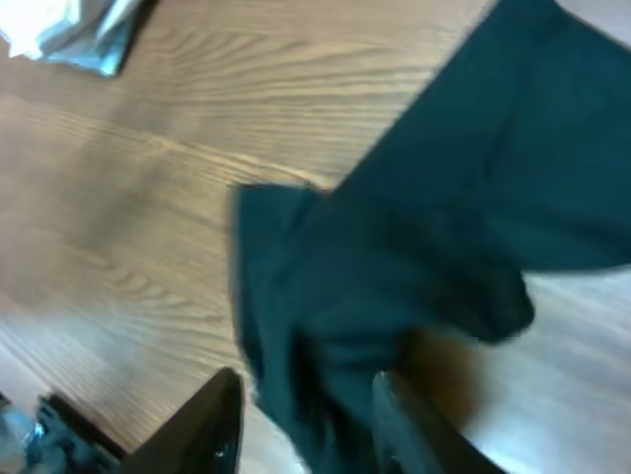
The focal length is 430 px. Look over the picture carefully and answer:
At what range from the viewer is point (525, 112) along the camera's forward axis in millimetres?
309

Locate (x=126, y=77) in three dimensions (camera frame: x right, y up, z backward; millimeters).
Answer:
(-232, 196, -515)

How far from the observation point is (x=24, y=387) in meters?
0.598

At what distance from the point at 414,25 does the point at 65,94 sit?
1.569 ft

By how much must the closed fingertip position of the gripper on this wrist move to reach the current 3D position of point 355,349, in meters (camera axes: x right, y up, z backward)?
(0.031, -0.048, -0.218)

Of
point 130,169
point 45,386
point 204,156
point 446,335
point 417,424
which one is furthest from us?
point 45,386

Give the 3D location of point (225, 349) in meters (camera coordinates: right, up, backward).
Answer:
(-0.093, -0.116, -0.437)

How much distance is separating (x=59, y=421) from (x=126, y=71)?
43.8 centimetres

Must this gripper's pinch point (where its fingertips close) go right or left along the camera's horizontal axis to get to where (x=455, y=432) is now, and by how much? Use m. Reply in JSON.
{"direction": "right", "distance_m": 0.023}

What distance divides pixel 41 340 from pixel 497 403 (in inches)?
22.89

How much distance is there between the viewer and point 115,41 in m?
0.490

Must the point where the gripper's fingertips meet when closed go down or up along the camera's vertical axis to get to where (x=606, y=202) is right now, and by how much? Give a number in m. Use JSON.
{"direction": "up", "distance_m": 0.057}

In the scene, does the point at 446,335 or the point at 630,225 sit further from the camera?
the point at 446,335

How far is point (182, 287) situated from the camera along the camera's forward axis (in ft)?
1.529

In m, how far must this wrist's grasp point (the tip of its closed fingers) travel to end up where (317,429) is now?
0.237

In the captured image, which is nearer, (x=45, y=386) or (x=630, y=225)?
(x=630, y=225)

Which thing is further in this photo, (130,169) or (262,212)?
(130,169)

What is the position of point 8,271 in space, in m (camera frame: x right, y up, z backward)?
(-0.460, -0.052, -0.623)

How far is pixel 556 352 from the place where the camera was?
303mm

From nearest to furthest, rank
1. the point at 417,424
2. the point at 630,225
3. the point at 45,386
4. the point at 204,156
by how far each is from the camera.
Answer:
the point at 417,424 → the point at 630,225 → the point at 204,156 → the point at 45,386

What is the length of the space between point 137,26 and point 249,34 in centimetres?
17.4

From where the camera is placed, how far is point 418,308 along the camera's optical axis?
0.298m

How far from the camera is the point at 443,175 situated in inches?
13.01

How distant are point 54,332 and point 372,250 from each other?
48.3 cm

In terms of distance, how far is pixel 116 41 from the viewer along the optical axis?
49.1cm

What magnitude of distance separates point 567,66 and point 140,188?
43.7cm

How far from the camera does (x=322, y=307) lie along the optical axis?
317mm
